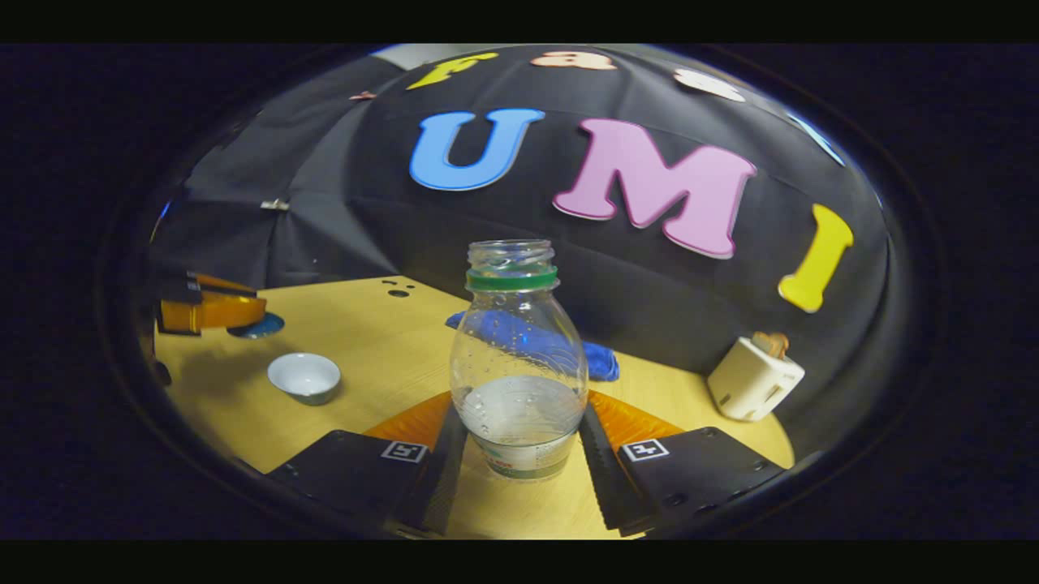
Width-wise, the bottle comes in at 0.06 metres.
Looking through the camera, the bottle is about 0.09 metres away.
